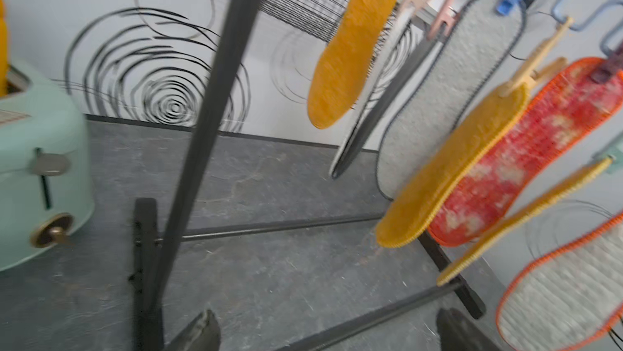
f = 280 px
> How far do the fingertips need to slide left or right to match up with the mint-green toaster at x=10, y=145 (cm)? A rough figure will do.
left: 26 centimetres
